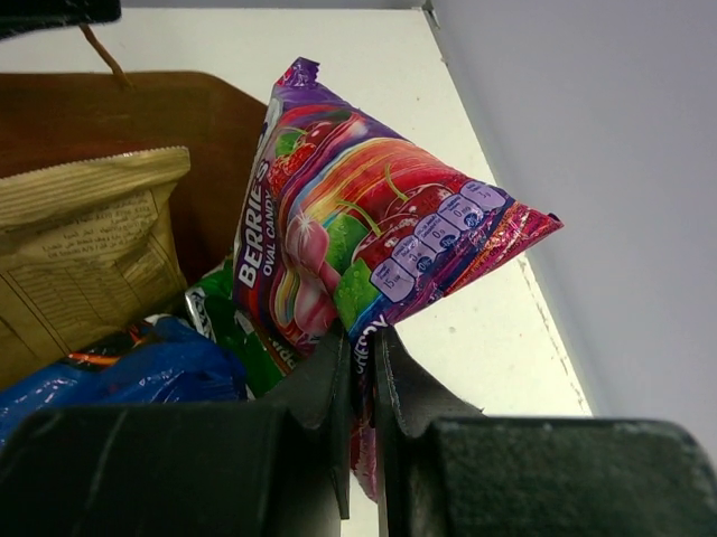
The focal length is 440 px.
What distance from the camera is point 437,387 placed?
8.7 cm

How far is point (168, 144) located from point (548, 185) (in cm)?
49.3

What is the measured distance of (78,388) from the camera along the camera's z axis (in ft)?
0.618

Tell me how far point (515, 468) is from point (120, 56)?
0.581 meters

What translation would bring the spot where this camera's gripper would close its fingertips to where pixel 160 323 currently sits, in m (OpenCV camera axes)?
(-0.098, 0.005, 0.062)

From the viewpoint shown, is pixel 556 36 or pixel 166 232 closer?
pixel 166 232

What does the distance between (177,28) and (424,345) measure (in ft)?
1.542

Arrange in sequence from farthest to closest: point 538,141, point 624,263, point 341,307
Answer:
point 538,141 → point 624,263 → point 341,307

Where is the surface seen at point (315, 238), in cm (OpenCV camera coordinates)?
(-1.6, -1.1, 13.8)

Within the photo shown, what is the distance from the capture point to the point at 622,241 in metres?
0.520

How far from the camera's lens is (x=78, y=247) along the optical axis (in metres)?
0.202

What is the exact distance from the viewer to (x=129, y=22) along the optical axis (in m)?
0.489

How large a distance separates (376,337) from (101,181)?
13.5 cm

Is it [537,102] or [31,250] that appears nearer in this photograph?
[31,250]

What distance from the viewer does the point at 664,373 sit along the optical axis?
20.21 inches

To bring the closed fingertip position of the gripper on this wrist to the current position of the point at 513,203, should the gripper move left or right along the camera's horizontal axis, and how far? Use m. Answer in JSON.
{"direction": "right", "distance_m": 0.042}

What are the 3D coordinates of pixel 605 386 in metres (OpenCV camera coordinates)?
(0.320, 0.150, 0.588)

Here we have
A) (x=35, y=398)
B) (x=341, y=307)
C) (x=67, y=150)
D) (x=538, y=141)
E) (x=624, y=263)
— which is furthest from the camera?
(x=538, y=141)

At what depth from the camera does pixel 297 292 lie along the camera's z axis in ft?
0.508

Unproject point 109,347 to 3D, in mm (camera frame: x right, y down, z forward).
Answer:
(-122, 34, 207)

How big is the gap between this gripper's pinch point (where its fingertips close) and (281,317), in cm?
3.3

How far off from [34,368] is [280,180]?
19.1cm

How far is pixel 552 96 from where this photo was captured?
0.552m

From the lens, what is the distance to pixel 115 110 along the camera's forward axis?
0.724ft

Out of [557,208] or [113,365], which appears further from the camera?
[557,208]

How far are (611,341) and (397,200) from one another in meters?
0.541

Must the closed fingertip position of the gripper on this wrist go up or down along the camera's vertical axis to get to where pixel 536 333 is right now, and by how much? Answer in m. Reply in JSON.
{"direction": "down", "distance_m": 0.060}
